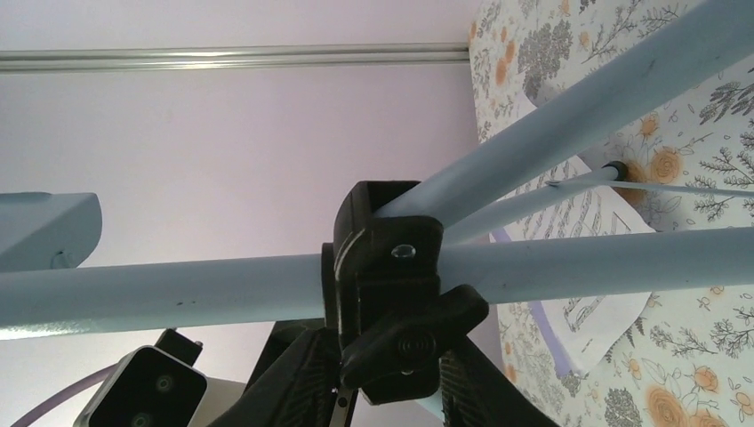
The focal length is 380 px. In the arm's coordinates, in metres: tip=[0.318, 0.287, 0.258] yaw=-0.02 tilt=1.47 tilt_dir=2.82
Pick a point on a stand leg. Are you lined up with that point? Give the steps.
Stand leg: pixel (650, 75)
Where the gripper would land if lowered vertically: (386, 352)
Gap right in the image ≈ 0.017 m
Gap up in the image ≈ 0.063 m
Image right, in the arm's axes = (cos(yaw), sin(yaw)) = (cos(-0.02), sin(-0.02)) = (1.000, -0.020)
Image up, in the arm's axes = (-sin(yaw), cos(yaw)) = (0.020, 1.000)
Move = gap right × image right + gap up × image up = 0.017 × (1.000, -0.020) + 0.063 × (0.020, 1.000) = (0.018, 0.063) m
New position = tip + move = (0.318, 0.287) + (0.018, 0.063) = (0.336, 0.350) m
Distance to move = √(0.018² + 0.063²) = 0.066 m
Lined up (within 0.02 m)? 0.066 ≥ 0.02, so no
